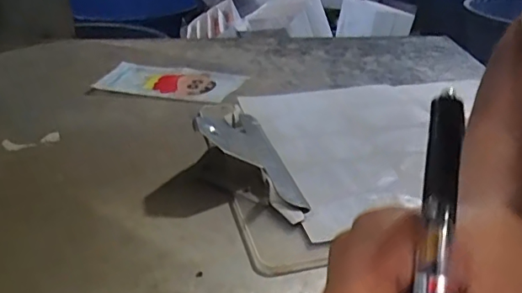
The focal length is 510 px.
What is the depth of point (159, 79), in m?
0.521
